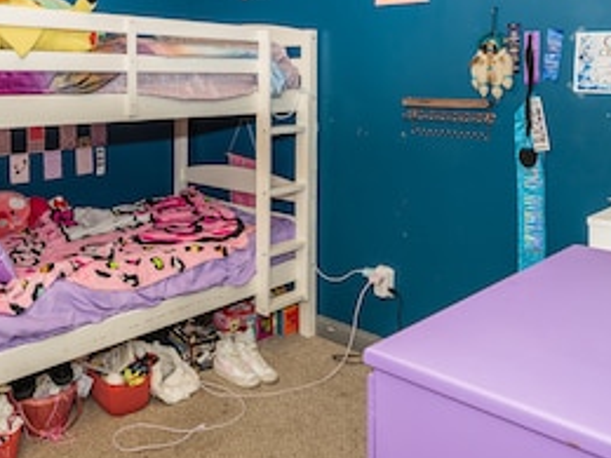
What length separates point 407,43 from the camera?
9.78 ft

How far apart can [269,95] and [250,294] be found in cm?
93

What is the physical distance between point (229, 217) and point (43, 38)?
146 cm

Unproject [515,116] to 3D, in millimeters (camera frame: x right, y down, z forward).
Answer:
(812, -474, 2747)

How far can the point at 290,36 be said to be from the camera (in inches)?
122

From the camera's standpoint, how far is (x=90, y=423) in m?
2.47

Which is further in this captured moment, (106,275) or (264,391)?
(264,391)

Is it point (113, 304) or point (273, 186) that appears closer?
point (113, 304)

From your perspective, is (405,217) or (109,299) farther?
(405,217)

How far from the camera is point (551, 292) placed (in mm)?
1418

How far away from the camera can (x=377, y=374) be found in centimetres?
108

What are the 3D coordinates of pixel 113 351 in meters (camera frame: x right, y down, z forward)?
(-0.82, 0.51, 2.65)

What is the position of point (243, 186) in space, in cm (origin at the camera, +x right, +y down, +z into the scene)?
(-35, -23, 344)

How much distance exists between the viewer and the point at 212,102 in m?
2.65

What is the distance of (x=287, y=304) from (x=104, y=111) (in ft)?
4.79

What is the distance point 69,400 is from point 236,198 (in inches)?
63.3

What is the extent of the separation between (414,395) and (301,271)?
229 cm

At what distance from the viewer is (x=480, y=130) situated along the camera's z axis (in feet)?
9.38

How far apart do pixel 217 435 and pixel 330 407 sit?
1.66 ft

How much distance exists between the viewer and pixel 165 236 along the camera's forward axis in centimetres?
291

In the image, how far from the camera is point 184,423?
254 centimetres
